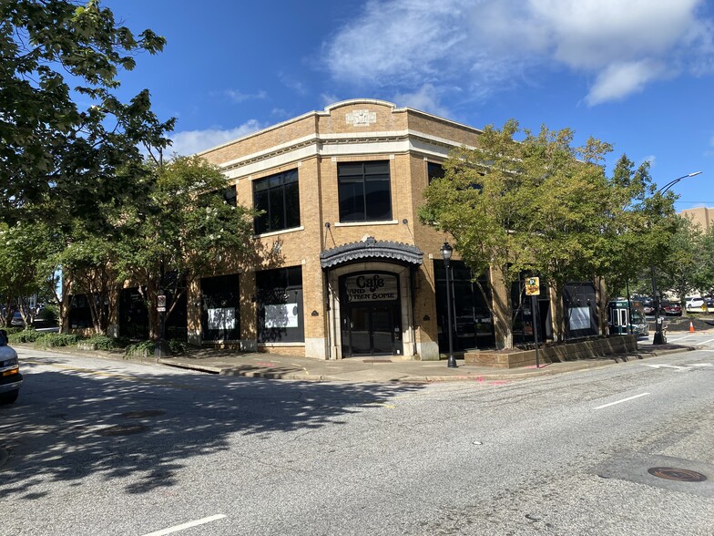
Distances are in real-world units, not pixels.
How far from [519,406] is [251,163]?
696 inches

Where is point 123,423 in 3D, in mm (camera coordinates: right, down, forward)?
(-4175, 2775, 9359)

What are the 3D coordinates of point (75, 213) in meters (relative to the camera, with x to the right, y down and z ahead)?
(-4.93, -0.95, 9.16)

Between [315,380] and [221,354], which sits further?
[221,354]

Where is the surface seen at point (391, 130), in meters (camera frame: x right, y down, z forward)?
(1.45, -5.84, 22.30)

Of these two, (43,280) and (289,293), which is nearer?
(289,293)

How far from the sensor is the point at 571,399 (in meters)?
11.3

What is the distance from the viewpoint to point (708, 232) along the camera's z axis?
57.7 metres

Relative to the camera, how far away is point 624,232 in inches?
830

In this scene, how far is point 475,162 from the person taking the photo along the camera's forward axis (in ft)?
65.7

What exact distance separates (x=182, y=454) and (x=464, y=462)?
3780 millimetres

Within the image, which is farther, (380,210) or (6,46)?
(380,210)

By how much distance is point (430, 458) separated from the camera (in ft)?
21.9

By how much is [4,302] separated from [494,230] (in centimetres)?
3727

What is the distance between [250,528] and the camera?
4.53 metres

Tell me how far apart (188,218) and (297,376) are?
332 inches

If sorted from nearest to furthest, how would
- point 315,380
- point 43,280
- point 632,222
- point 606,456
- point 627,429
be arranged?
point 606,456, point 627,429, point 315,380, point 632,222, point 43,280

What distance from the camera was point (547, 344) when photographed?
22375 mm

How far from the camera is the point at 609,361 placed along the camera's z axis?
2066 centimetres

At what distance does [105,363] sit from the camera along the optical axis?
21.0 meters

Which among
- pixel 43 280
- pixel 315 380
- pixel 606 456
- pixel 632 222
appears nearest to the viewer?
pixel 606 456

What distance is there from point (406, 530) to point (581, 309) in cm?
3042

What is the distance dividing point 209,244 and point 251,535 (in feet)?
59.5
